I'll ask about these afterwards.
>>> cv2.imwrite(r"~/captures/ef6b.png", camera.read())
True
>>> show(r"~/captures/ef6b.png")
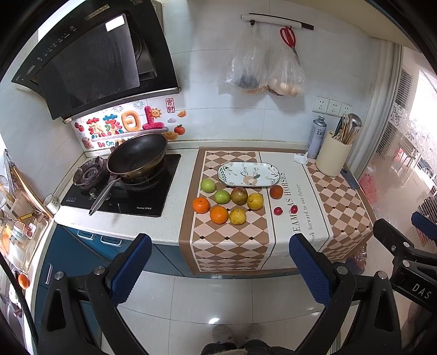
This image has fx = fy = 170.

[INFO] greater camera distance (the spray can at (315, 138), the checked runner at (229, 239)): The spray can.
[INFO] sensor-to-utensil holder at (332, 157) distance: 66.4 cm.
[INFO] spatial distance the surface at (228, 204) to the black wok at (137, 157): 51.1 cm.
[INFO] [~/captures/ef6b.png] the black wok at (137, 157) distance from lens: 76.5 cm.
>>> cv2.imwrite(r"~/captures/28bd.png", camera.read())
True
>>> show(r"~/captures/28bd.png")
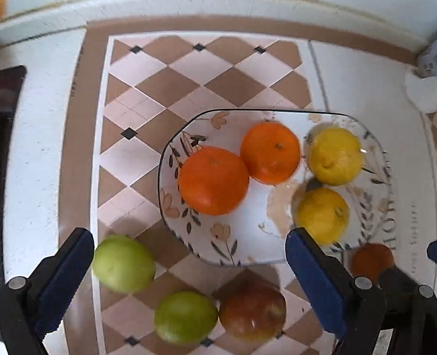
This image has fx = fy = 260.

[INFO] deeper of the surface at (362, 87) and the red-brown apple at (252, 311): The surface at (362, 87).
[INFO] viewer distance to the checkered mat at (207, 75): 29.1 cm.
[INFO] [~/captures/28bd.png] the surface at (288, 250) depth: 11.6 cm.
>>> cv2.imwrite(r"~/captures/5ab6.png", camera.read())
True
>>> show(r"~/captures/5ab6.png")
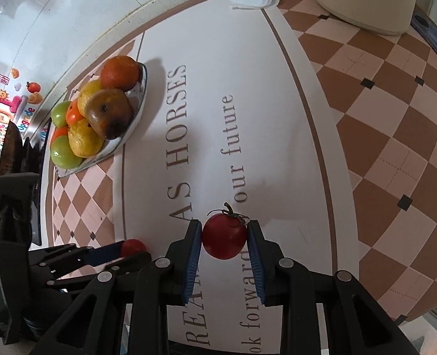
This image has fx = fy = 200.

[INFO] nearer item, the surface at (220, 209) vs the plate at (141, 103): The surface at (220, 209).
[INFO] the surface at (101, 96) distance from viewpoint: 17.7 cm.
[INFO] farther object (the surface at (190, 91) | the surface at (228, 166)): The surface at (190, 91).
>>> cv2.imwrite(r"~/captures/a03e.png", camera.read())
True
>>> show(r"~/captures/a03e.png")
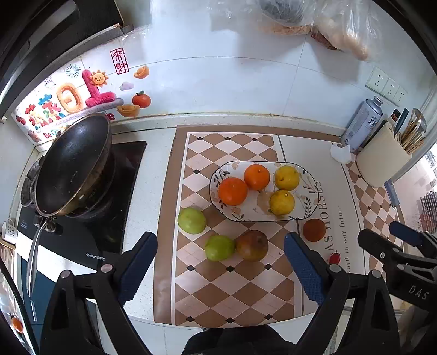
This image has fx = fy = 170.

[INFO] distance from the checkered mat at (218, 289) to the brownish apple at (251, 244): 12.3 cm.
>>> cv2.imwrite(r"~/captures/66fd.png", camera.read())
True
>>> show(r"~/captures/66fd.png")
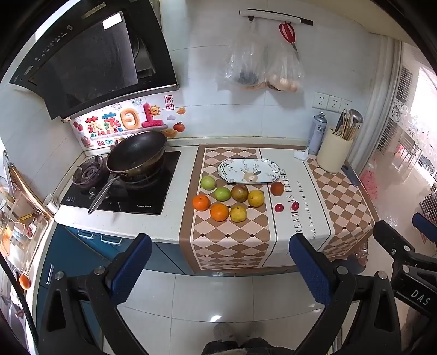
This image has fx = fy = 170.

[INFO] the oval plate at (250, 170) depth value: 73.7 cm.
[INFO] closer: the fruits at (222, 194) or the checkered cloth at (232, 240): The checkered cloth.
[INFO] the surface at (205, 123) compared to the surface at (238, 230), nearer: The surface at (238, 230).
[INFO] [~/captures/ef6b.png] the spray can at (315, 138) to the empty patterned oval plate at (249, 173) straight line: 41.2 cm.
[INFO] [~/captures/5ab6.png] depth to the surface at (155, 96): 23.4 cm.
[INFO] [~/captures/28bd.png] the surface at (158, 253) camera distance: 25.1 cm.
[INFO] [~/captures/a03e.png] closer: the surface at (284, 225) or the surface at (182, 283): The surface at (182, 283).
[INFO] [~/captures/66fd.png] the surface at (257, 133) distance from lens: 85.7 cm.
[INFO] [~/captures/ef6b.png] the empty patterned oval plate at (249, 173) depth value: 74.8 cm.
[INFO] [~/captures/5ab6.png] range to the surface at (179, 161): 19.9 cm.
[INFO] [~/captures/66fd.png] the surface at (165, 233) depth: 54.7 cm.
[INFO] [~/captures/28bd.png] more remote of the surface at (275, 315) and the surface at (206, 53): The surface at (206, 53).
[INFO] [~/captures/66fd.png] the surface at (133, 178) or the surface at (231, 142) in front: The surface at (133, 178).
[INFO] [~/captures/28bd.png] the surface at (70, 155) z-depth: 25.3 cm.
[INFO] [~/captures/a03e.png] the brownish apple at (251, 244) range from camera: 29.1 cm.
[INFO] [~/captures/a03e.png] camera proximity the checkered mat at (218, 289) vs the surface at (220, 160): The checkered mat at (218, 289).
